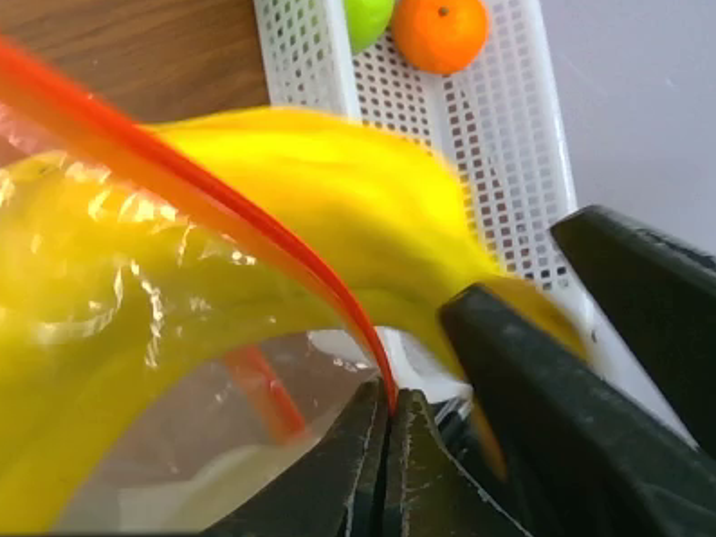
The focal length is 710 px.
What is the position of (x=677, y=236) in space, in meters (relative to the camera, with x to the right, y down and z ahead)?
(0.317, -0.032, 0.670)

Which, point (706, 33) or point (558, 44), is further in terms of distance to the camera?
point (558, 44)

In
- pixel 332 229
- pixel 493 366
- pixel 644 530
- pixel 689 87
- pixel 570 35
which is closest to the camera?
pixel 644 530

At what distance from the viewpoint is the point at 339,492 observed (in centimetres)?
8.9

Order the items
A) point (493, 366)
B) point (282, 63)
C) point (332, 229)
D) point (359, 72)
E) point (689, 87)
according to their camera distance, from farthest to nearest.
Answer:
point (689, 87) > point (359, 72) > point (282, 63) > point (332, 229) > point (493, 366)

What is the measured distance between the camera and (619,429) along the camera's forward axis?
0.308ft

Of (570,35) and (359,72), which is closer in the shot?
(359,72)

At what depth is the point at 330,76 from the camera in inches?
15.77

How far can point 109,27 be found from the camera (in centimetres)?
40.8

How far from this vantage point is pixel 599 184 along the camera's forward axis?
697 mm

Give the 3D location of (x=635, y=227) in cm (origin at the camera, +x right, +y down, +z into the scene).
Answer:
(4.9, -0.7, 11.9)

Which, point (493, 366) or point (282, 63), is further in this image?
point (282, 63)

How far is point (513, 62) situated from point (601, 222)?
1.649ft

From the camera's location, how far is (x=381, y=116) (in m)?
0.57

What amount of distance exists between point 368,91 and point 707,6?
0.982ft

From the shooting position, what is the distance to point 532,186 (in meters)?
0.58

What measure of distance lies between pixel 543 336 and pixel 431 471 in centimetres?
2.8

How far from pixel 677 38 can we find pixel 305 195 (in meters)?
0.57

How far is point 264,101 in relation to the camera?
0.48 meters

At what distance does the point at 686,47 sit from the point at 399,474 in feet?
2.02

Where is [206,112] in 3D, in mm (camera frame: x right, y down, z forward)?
(-92, -96, 447)

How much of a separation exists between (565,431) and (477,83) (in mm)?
543

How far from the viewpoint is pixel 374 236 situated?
0.14 meters
